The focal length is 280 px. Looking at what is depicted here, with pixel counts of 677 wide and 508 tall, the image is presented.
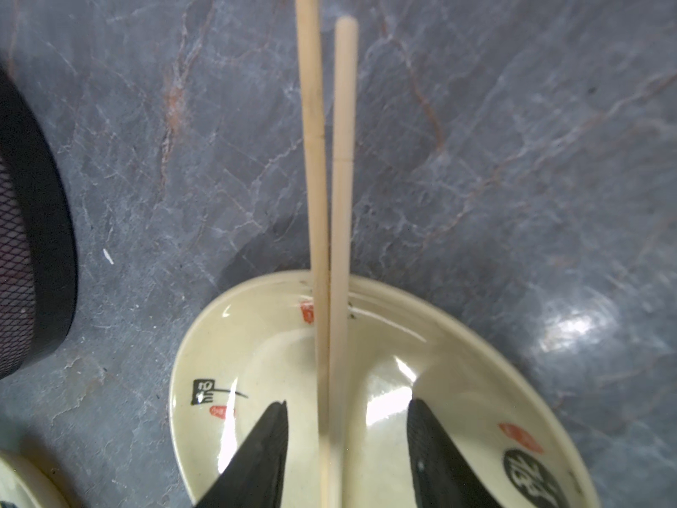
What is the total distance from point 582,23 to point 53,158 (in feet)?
0.723

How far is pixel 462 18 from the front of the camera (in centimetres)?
7.2

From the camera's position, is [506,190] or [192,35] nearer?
[506,190]

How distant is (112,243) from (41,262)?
3.7cm

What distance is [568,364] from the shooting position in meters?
0.078

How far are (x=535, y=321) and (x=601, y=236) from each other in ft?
0.086

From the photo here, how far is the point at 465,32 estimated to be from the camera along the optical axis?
0.238 ft

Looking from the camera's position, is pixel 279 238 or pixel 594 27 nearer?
pixel 594 27

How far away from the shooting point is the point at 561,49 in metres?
0.066

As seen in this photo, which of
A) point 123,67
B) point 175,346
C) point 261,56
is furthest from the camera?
point 175,346

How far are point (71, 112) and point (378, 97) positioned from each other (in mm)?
149

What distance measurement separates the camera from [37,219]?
0.469 ft

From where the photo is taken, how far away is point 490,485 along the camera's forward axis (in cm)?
8.9

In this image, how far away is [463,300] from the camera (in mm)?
85

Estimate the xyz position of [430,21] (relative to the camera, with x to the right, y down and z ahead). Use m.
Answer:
(0.025, -0.058, 0.075)

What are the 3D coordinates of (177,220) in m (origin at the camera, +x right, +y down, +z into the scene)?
(-0.069, -0.014, 0.125)

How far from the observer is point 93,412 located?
0.189 metres

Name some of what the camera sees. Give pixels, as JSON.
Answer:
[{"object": "bare chopsticks", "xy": [330, 263]}]
